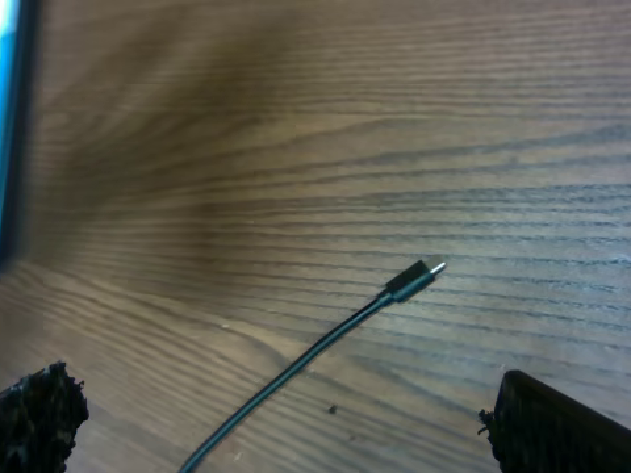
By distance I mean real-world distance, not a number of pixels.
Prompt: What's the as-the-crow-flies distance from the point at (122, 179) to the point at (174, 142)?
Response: around 4.8 cm

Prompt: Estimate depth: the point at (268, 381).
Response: around 21.4 cm

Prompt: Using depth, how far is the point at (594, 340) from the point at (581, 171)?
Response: around 6.8 cm

